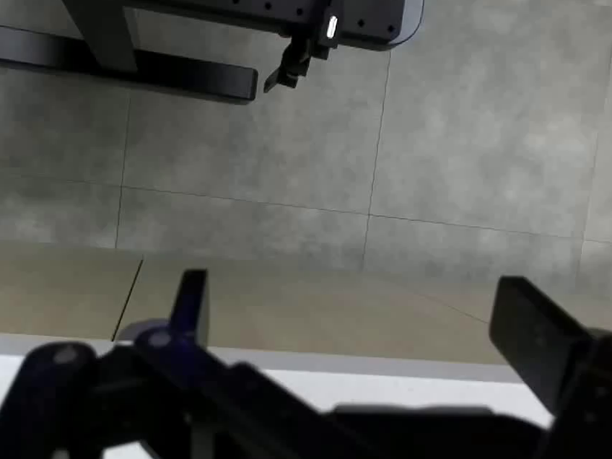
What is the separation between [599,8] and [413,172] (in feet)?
1.958

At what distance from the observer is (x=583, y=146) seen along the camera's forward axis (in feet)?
4.378

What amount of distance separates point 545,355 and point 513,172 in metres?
1.241

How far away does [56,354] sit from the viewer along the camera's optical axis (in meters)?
0.101

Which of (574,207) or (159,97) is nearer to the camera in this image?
(159,97)

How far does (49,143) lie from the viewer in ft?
3.426

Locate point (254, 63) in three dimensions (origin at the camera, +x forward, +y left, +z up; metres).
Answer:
(1.133, 0.112, 0.357)

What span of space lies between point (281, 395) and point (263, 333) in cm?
43.5

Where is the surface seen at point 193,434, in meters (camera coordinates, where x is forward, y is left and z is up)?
(0.095, 0.021, -0.038)

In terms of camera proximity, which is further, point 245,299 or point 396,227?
point 396,227

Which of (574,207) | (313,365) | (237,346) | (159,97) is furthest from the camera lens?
(574,207)

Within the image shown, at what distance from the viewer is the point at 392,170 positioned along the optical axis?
1.223 m

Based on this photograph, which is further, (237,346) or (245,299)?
(245,299)

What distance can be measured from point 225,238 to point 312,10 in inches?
28.28

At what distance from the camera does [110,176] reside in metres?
1.078

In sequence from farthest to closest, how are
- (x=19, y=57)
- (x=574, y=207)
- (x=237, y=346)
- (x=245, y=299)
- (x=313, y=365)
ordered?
(x=574, y=207), (x=19, y=57), (x=245, y=299), (x=237, y=346), (x=313, y=365)

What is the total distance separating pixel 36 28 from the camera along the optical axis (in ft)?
3.360

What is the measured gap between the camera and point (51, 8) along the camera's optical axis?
3.376ft

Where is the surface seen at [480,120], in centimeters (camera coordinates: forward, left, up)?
(126.5, -39.7, 25.1)

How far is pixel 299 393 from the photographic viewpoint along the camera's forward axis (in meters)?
0.393

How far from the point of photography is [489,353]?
546 millimetres

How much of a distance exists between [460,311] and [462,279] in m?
0.516

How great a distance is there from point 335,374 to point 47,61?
32.52 inches
